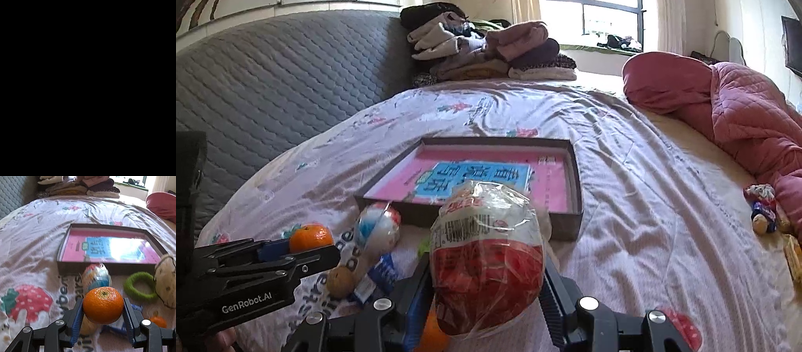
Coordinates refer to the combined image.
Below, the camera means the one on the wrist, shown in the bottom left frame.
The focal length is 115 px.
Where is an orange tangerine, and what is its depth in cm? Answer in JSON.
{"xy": [103, 307], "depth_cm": 9.4}
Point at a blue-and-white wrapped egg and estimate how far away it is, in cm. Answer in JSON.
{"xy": [97, 277], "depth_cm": 17.6}
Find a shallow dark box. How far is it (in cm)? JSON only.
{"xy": [72, 266], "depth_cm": 23.1}
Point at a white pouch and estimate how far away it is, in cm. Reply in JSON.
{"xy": [169, 285], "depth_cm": 18.5}
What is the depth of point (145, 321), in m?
0.074
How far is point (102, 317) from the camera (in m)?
0.093
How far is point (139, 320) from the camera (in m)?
0.077
